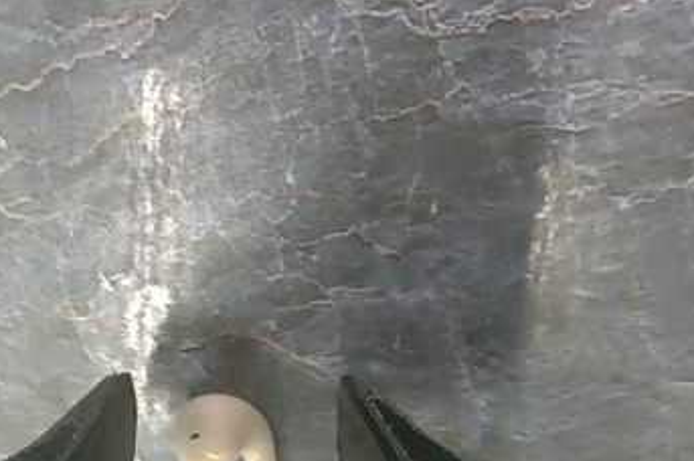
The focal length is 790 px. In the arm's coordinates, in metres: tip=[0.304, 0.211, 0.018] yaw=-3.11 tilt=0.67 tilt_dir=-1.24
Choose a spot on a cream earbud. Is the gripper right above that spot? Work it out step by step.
Cream earbud: pixel (221, 427)
Where the gripper would land: (246, 382)
Gap right in the picture: about -0.004 m
Gap up in the picture: about -0.008 m
Picture right, in the arm's axes = (cos(yaw), sin(yaw)) = (cos(-3.11), sin(-3.11)) = (-1.000, -0.032)
Picture up, in the arm's axes = (-sin(yaw), cos(yaw)) = (0.032, -1.000)
Move = gap right * picture right + gap up * picture up = -0.004 * (-1.000, -0.032) + (-0.008) * (0.032, -1.000) = (0.004, 0.008) m
New position = tip + move = (0.304, 0.211) + (0.004, 0.008) = (0.308, 0.219) m
Length of the move = sqrt(0.004^2 + 0.008^2) = 0.009 m
Lined up (within 0.02 m)? 0.009 < 0.02, so yes
